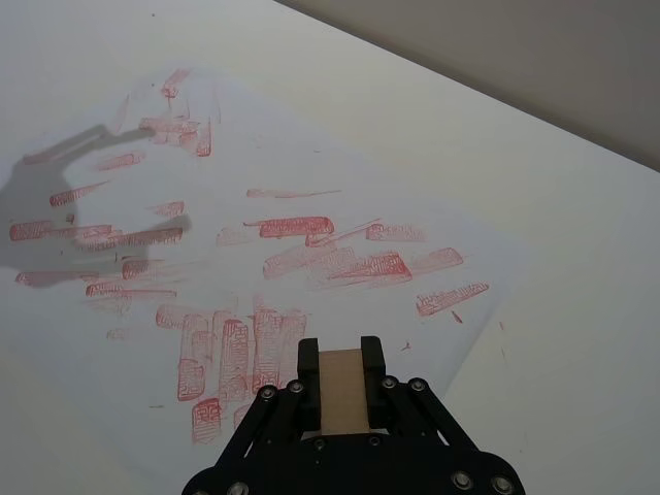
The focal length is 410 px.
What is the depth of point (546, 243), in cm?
21.3
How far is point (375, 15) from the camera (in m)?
0.330
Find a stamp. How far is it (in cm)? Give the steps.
Location: (341, 390)
Opposite edges: (319, 393), (365, 390)
Apparent span = √((365 − 319)² + (393 − 390)²) = 46 px
Actual span ≈ 1.7 cm
Depth = focal length × actual span / apparent span = 410 × 1.7 / 46 = 15.2 cm
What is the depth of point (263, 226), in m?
0.225
